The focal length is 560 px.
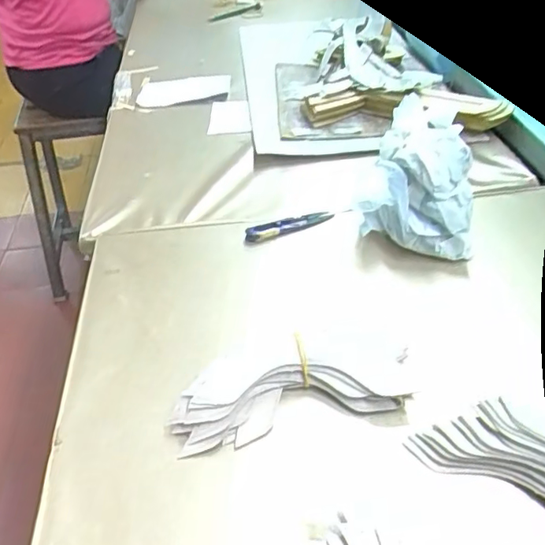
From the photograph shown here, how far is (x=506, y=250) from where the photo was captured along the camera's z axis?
0.69 meters

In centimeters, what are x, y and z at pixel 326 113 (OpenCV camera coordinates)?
(7.5, -22.0, 78.1)

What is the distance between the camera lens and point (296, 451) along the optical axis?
1.356ft

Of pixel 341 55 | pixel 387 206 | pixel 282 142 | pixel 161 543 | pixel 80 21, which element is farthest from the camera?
pixel 80 21

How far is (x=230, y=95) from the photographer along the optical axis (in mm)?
886

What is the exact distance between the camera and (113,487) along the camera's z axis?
0.39 meters

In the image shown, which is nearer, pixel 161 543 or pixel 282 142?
pixel 161 543

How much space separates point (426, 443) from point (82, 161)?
2022 mm

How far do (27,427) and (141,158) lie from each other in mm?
858

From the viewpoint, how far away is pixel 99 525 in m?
0.37

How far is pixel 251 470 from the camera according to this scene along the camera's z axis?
1.308 ft

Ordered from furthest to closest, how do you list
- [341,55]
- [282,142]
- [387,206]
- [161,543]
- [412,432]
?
[341,55]
[282,142]
[387,206]
[412,432]
[161,543]

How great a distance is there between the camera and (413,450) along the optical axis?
400 millimetres

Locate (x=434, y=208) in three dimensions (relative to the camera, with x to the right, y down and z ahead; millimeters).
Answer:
(153, -61, 532)

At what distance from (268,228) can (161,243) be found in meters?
0.12

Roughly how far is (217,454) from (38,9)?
1166mm

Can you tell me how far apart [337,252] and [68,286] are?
4.070ft

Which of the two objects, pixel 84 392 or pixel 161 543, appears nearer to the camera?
pixel 161 543

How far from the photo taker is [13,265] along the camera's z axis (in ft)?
5.70

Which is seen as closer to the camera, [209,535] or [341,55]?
[209,535]

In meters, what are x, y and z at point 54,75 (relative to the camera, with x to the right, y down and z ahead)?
(-0.492, -0.446, 1.274)

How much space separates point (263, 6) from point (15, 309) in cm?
107.1

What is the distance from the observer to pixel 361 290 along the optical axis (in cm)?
55.3
